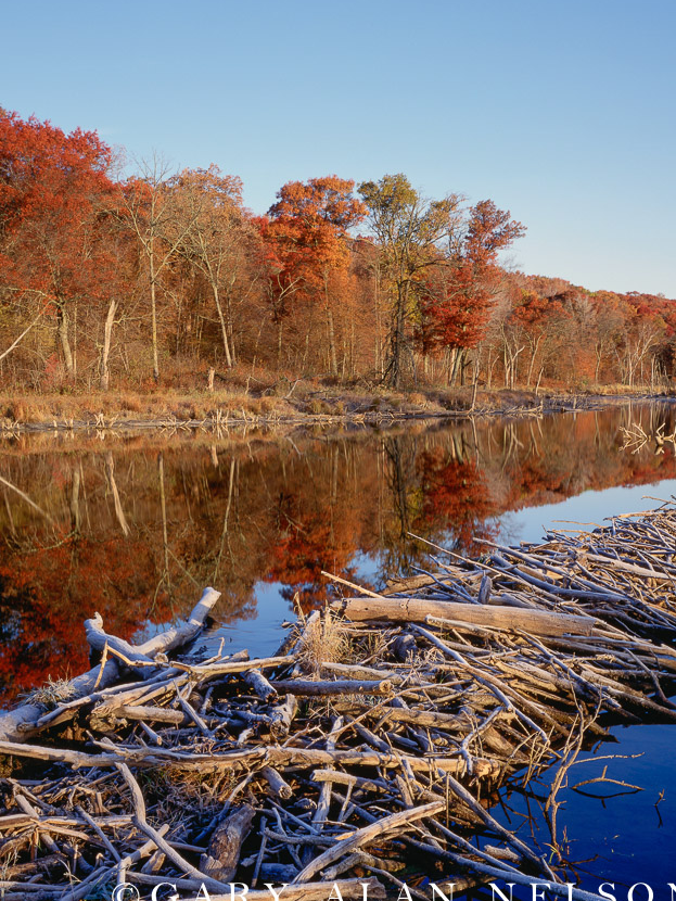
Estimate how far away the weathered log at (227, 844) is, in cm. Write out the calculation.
Opposite edges: (246, 805), (219, 881)
Real size ≈ 40.4 cm
Size in pixels = sqrt((246 - 219)^2 + (881 - 805)^2) = 81 px
Focal length ≈ 760 px
Depth = focal length * real size / size in pixels = 760 * 40.4 / 81 = 379.1 cm
